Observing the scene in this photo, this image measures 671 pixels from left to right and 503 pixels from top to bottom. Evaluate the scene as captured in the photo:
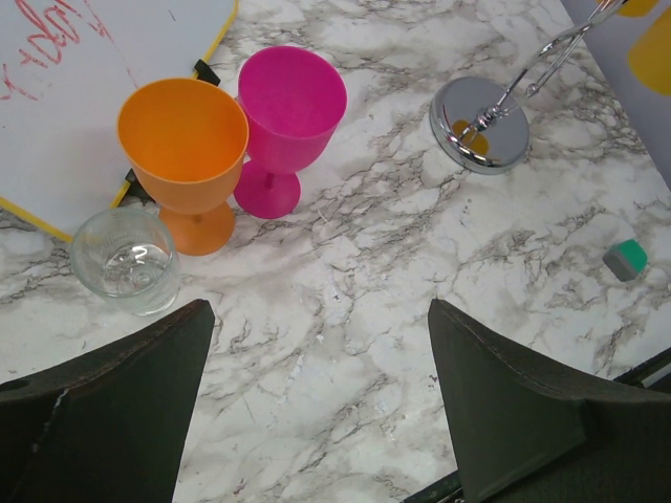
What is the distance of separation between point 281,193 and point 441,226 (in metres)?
0.200

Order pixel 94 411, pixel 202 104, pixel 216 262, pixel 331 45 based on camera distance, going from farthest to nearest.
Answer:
1. pixel 331 45
2. pixel 216 262
3. pixel 202 104
4. pixel 94 411

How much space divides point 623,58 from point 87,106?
796 mm

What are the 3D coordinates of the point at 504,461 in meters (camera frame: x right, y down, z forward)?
(0.034, 0.042, 0.084)

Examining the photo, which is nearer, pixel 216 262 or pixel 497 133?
pixel 216 262

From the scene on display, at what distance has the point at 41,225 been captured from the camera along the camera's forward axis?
333 mm

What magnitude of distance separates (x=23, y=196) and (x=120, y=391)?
0.317 meters

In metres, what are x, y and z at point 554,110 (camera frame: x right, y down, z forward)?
(0.333, -0.226, 0.631)

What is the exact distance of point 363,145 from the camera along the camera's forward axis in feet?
1.684

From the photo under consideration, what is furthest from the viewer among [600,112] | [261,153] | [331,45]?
[600,112]

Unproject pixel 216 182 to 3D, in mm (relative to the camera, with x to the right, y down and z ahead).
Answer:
(-83, -50, 279)

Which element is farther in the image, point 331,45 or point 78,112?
point 331,45

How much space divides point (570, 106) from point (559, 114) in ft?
0.117

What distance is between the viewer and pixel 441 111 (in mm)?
542

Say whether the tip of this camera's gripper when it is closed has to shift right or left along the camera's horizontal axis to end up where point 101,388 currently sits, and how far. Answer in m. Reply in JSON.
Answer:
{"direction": "left", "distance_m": 0.039}

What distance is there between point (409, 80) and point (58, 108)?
42.1 cm

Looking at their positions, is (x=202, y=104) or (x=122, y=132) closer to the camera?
(x=122, y=132)

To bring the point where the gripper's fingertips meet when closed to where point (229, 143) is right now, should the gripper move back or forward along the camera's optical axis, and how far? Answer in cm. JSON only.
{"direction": "forward", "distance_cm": 17.6}

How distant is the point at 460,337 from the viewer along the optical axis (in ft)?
0.367

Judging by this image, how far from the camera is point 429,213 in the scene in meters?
0.509

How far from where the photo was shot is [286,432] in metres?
0.390

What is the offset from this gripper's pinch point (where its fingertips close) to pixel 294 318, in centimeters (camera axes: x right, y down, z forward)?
(-4.0, 4.5, 27.6)

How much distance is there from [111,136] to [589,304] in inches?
23.16

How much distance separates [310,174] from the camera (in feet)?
1.576

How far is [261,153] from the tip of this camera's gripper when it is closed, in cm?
21.2

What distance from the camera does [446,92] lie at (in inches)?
21.73

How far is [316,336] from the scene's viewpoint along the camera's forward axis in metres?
0.425
